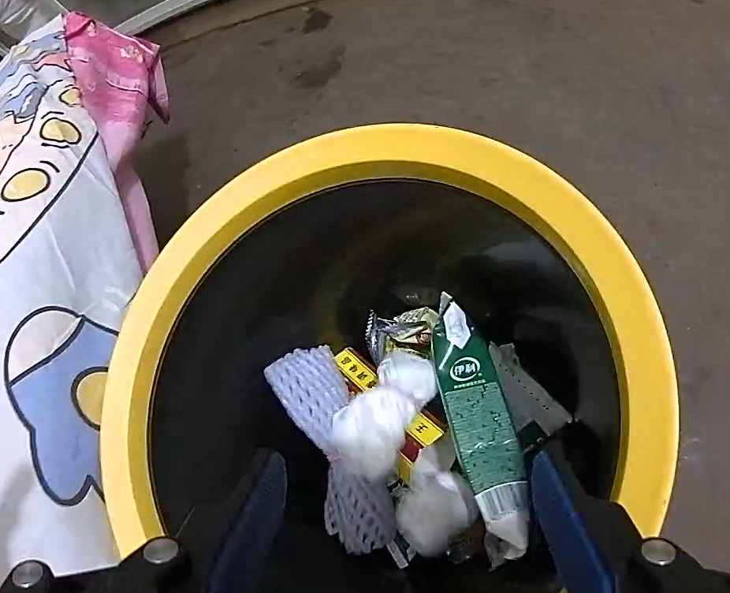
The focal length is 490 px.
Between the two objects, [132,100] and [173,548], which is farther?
[132,100]

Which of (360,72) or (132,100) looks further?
(360,72)

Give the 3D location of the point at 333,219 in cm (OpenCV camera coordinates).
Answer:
(-1.7, -4.2, 26.5)

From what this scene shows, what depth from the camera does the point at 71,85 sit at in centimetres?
44.9

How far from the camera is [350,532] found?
310 mm

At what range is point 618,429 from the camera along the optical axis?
0.159m

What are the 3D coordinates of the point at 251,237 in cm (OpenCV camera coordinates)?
(-6.3, -3.3, 26.2)

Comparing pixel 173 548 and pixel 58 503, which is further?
pixel 58 503

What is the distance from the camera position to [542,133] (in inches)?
29.34

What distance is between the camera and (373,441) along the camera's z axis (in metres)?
0.299

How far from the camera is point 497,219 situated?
215 mm

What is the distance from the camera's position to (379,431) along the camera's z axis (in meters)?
0.299

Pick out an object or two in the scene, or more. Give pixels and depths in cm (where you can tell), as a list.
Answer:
- green carton (478, 418): 27.9 cm
- pale foam fruit net (316, 402)
- yellow-red box (359, 371): 34.0 cm

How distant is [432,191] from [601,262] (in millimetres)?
92

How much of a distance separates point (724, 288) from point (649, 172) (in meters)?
0.219

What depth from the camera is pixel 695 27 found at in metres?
0.703

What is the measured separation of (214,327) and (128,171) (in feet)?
1.050

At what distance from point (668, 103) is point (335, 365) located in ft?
2.447
